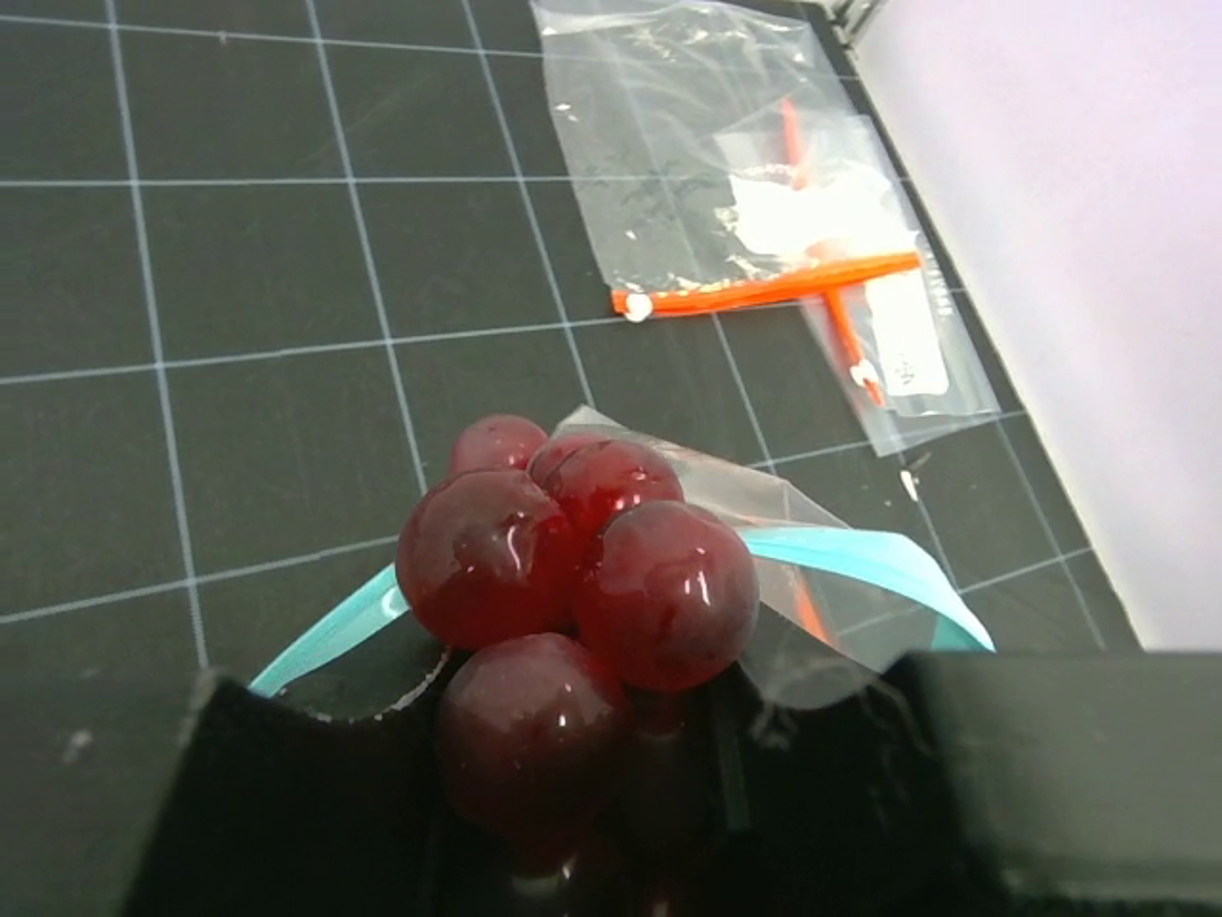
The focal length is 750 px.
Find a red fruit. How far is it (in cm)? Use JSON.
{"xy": [669, 591], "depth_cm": 7.5}
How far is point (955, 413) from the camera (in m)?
0.529
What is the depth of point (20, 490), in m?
0.317
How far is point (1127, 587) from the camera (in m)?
0.566
